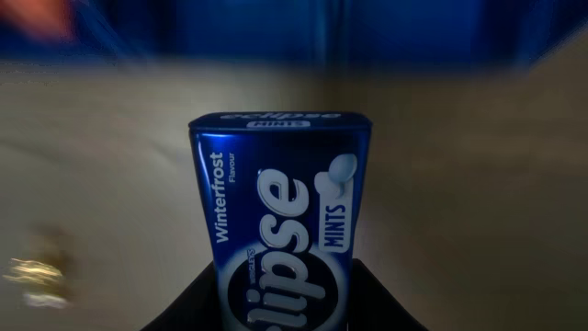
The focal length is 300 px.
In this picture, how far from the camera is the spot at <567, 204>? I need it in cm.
Estimated at 19 centimetres.
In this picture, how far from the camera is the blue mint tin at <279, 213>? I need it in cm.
Estimated at 7 centimetres.
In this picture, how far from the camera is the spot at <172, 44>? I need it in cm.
Estimated at 18 centimetres.
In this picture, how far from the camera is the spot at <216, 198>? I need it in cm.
Estimated at 7 centimetres.
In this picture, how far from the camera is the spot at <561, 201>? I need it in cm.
Estimated at 19 centimetres.
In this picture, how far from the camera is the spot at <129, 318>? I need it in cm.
Estimated at 21 centimetres.
